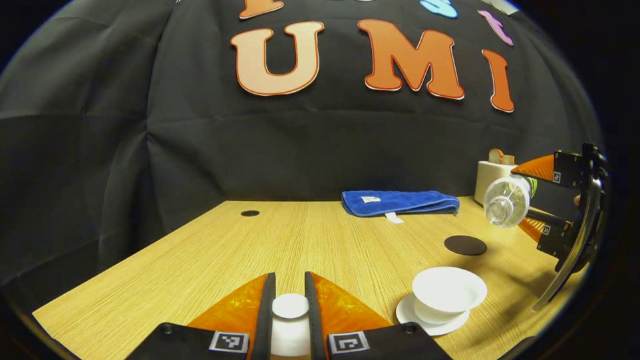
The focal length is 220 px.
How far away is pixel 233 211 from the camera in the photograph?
588 mm

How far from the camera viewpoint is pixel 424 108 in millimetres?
585

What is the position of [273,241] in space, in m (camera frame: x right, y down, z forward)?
(-0.092, 0.144, 0.410)

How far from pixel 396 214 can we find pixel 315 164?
30.7cm

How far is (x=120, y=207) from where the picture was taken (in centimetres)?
40.1

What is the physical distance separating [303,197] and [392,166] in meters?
0.32

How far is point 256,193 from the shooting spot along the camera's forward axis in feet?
2.27

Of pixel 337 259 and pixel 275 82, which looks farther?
pixel 275 82

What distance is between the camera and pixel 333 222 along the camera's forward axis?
1.765 feet

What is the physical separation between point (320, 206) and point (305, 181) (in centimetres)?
10.6

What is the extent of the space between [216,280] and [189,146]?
1.724ft

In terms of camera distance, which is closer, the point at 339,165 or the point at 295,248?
the point at 295,248

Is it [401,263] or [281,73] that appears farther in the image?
[281,73]

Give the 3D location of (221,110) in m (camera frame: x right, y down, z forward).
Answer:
(-0.306, -0.259, 0.596)

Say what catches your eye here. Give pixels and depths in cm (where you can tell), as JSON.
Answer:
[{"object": "water bottle", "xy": [507, 201]}, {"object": "folded blue towel", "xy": [399, 202], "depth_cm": 60.4}, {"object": "white teacup lid", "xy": [291, 307], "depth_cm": 9.6}, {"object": "dark round coaster", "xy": [464, 245], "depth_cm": 35.4}, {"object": "white holder", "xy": [490, 178]}, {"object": "light wooden table", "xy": [181, 261], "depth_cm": 28.0}]

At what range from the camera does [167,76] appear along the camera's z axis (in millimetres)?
497

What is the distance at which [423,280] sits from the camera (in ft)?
0.63

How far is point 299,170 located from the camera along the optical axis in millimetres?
677
